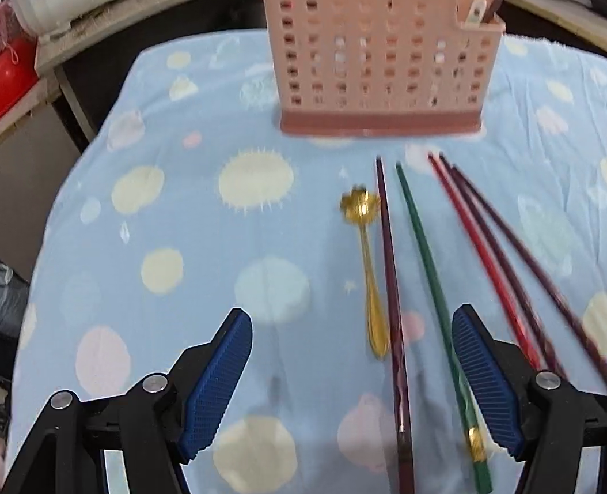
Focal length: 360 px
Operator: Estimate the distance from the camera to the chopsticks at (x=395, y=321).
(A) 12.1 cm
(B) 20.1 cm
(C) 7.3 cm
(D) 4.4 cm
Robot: (B) 20.1 cm
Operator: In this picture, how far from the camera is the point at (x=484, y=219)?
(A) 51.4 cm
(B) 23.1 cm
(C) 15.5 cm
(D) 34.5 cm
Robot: (B) 23.1 cm
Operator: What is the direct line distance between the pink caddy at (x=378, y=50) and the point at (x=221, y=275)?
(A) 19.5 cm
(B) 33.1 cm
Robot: (A) 19.5 cm
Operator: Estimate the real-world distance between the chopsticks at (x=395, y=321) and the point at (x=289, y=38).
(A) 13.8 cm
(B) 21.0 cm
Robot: (B) 21.0 cm
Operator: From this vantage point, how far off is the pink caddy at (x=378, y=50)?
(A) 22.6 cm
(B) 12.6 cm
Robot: (A) 22.6 cm
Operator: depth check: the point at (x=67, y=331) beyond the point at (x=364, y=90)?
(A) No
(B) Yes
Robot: (A) No
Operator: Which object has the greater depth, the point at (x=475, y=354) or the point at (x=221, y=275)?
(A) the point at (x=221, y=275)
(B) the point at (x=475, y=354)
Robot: (A) the point at (x=221, y=275)
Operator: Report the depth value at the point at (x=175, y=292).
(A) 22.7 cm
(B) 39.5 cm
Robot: (A) 22.7 cm
